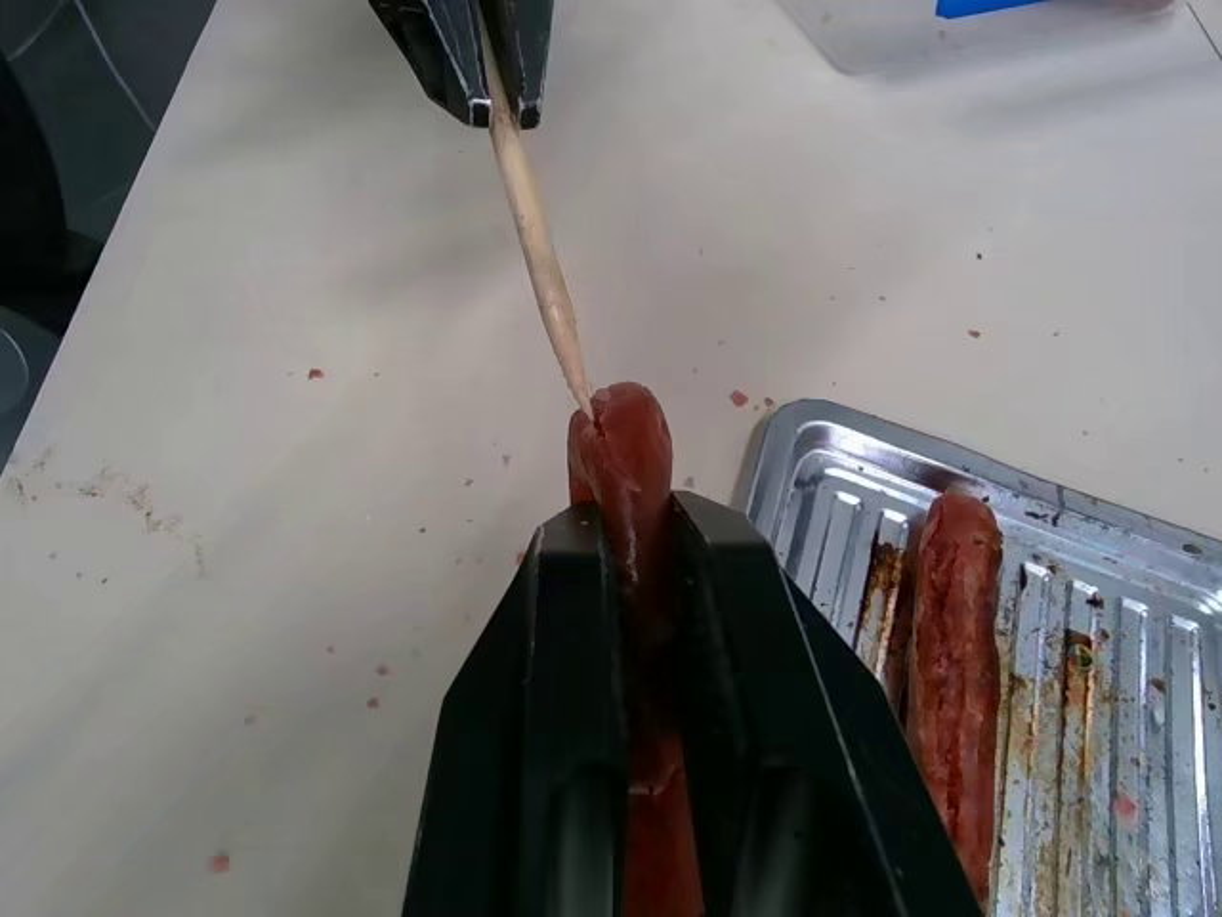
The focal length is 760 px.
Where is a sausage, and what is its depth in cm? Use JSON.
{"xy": [951, 663], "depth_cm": 16.4}
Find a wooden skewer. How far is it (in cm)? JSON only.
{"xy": [545, 272], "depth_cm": 12.1}
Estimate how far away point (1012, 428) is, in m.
0.218
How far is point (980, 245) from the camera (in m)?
0.253
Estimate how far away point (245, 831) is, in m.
0.152
